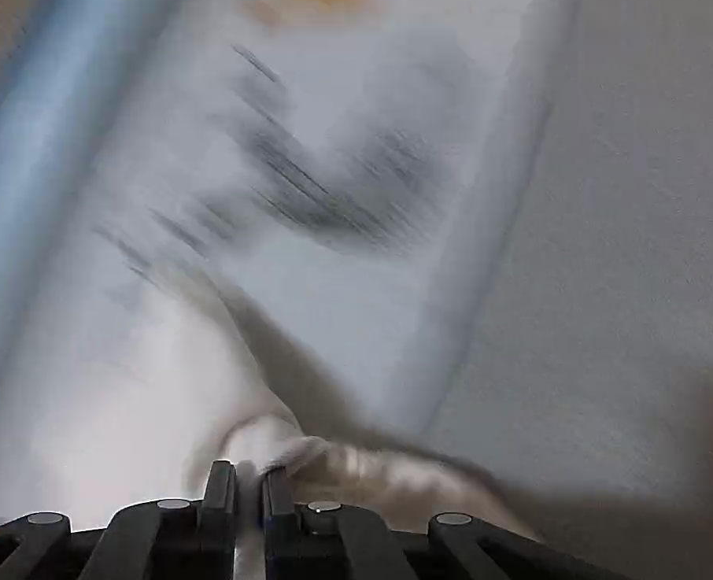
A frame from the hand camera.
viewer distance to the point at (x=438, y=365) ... 22.0 cm.
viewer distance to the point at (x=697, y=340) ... 16.7 cm.
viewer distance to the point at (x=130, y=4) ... 52.4 cm.
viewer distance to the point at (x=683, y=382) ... 16.6 cm.
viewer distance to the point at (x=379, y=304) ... 24.6 cm.
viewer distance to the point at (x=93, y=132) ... 50.4 cm.
